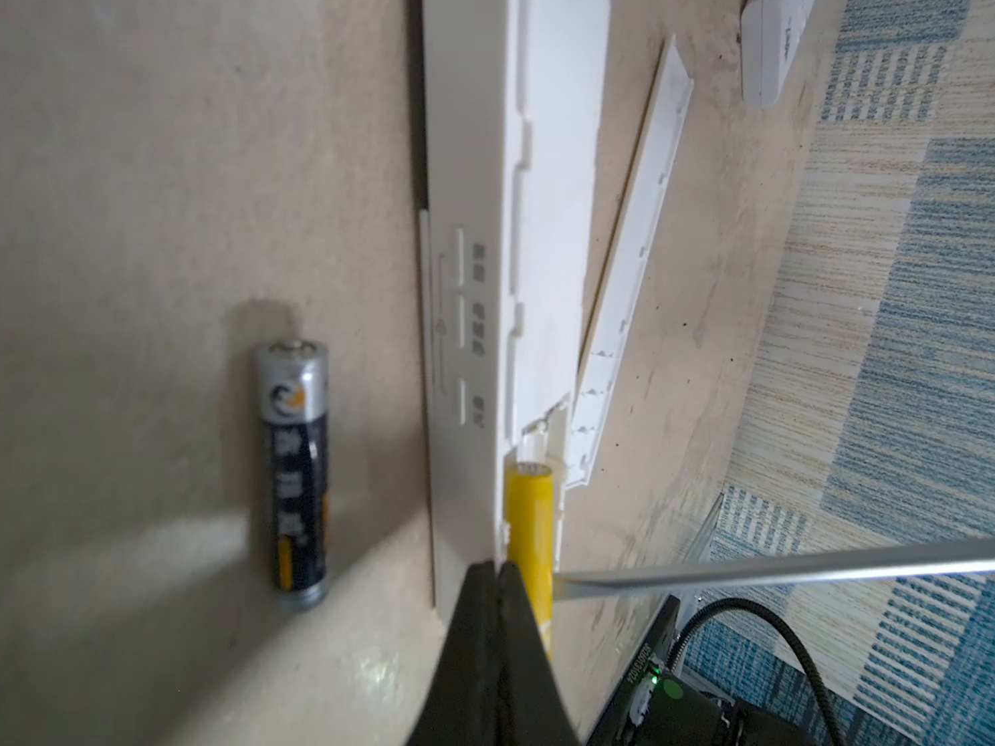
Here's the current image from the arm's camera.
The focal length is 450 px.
Input: Which way should the dark battery seen at (292, 472) slide to get farther from the centre of the photo, right or left?
Output: left
Input: Starting your eye at the white remote control in the image and moving it to the dark battery seen at (292, 472), does your gaze move right or left?
Output: left
